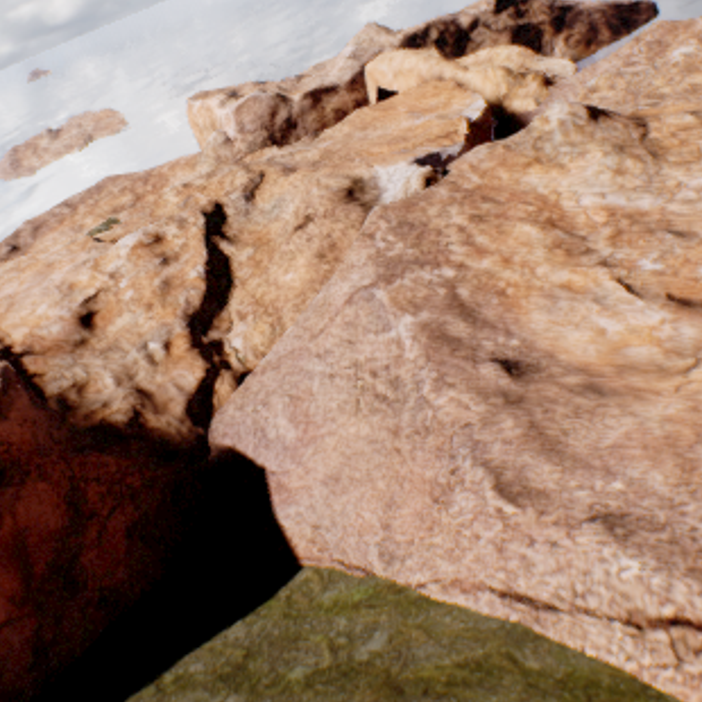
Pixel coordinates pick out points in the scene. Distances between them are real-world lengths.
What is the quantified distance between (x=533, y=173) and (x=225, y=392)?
18250mm

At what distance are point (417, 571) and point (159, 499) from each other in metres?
10.2

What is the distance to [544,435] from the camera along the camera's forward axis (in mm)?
21047

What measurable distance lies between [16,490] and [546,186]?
85.1 feet

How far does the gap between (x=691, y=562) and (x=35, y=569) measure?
16309 mm

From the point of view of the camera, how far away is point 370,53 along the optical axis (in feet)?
238

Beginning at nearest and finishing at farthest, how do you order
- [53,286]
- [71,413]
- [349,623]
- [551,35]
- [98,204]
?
1. [349,623]
2. [71,413]
3. [53,286]
4. [98,204]
5. [551,35]

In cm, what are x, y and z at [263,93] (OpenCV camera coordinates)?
(-869, -2560, 6844)

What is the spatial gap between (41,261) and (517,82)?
40500mm

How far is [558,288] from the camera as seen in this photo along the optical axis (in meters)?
27.4

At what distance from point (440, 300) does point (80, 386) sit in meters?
17.1

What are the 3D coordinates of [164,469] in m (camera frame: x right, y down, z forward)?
(-7.02, 4.22, 27.45)

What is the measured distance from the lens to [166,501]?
2667 cm

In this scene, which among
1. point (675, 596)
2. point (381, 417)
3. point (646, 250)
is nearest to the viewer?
point (675, 596)

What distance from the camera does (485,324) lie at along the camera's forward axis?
2606 cm

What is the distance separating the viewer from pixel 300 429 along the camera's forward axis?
27767mm

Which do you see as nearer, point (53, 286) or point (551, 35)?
point (53, 286)

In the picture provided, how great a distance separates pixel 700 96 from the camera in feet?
128

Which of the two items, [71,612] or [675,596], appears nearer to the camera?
[675,596]

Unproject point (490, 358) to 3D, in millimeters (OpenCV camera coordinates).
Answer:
(4343, 51, 24619)

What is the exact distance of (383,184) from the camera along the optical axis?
3976 centimetres

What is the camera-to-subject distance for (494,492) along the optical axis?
66.3 ft

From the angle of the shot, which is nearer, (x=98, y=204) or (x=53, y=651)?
(x=53, y=651)
